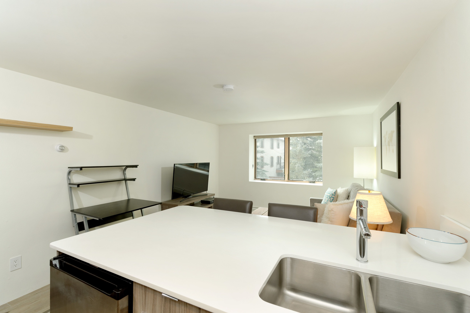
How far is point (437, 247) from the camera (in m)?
0.902
